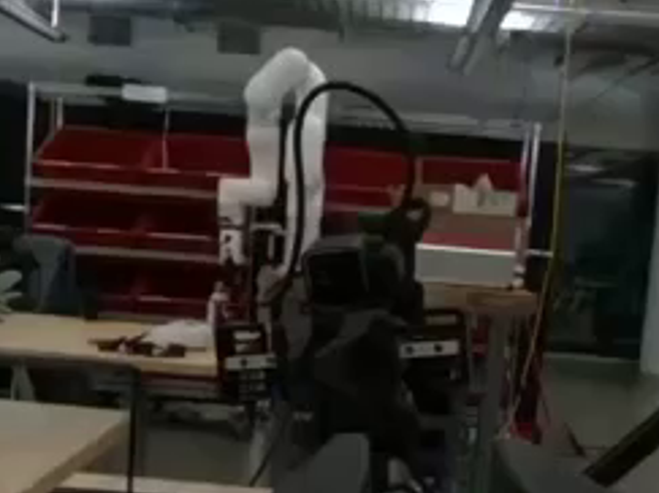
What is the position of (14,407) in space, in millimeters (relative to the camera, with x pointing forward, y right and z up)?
(572, -205, -106)

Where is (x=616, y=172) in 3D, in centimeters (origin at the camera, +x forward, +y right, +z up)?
(472.6, 155.0, 39.6)

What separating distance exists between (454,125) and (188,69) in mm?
1445

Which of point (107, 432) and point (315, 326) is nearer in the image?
point (107, 432)

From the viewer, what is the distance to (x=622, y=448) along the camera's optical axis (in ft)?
2.41

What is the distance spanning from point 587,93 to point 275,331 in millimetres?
4438

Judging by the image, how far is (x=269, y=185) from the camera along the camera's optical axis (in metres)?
2.56

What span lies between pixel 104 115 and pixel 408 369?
4.28 m

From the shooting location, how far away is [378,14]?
15.516 ft

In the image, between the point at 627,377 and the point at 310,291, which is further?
the point at 627,377

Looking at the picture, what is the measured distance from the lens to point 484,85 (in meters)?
4.74

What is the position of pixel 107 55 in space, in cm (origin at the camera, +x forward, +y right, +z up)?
(481.0, -117.0, 99.9)

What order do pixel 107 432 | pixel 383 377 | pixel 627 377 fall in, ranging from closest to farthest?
pixel 107 432
pixel 383 377
pixel 627 377

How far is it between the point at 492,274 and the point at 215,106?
2431 millimetres

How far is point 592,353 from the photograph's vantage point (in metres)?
4.68

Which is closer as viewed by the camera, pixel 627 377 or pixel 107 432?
pixel 107 432

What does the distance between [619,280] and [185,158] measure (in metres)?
2.39

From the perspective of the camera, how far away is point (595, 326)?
466.5 cm

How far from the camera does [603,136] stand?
4.70 m

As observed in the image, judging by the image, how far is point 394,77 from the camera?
4.76 meters

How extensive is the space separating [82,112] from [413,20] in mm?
1786

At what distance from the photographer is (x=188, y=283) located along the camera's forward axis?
373.2 centimetres

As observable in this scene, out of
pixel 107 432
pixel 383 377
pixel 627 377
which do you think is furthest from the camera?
pixel 627 377
